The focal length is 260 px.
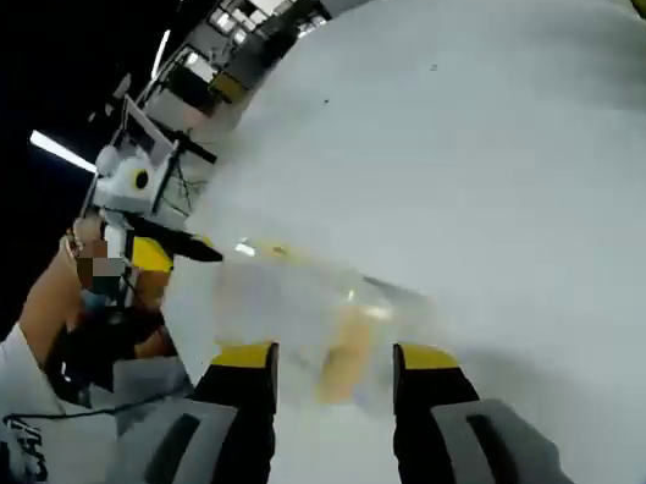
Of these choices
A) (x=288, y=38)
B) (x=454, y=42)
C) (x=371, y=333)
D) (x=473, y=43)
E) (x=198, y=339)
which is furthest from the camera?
(x=288, y=38)

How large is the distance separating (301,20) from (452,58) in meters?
5.218

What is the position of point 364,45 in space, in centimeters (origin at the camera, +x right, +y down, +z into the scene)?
(8.9, -43.2, 44.6)

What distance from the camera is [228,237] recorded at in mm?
474

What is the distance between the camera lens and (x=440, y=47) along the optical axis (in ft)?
0.948

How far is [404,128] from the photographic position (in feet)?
0.907

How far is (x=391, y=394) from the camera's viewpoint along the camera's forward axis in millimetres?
180

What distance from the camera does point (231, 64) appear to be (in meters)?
3.974

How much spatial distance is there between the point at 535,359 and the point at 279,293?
0.925 feet

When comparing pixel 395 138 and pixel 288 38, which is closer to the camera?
pixel 395 138

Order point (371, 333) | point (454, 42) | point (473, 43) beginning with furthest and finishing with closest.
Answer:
point (454, 42), point (473, 43), point (371, 333)

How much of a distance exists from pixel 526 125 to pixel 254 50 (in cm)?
543.9

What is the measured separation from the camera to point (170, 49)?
3814mm

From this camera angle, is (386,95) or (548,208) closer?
(548,208)

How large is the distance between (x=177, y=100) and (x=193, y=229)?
18.780 ft

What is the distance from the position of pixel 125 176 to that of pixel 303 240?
0.238 metres

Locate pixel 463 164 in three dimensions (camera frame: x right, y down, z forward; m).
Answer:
(0.132, -0.072, 0.210)

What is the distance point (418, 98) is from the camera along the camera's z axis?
281 mm

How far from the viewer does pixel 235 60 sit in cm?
394.9

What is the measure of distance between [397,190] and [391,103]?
0.150 m

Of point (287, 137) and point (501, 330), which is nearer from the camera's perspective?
point (501, 330)

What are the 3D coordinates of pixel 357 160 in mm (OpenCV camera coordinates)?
(43, -102, 311)

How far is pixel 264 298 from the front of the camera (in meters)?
0.334
